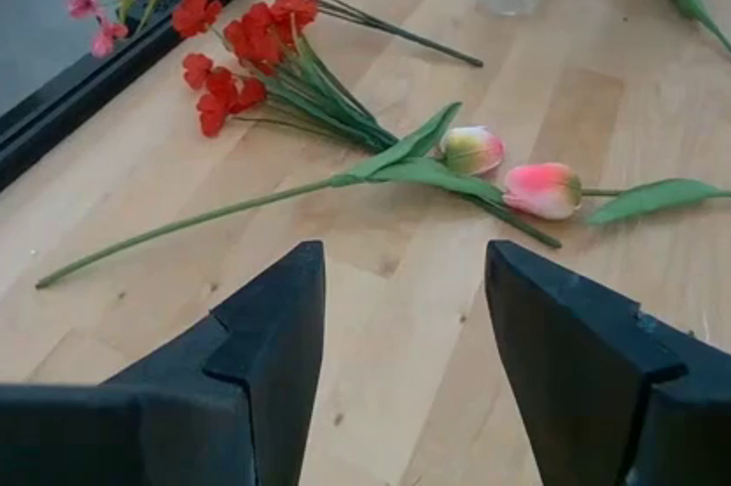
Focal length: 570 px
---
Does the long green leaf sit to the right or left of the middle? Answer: right
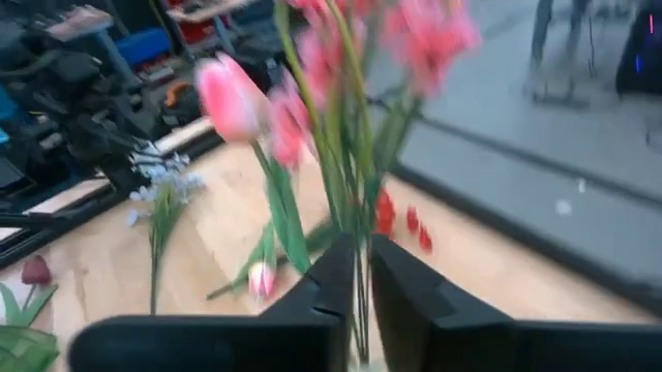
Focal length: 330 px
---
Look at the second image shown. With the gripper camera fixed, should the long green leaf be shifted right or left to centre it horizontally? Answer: right
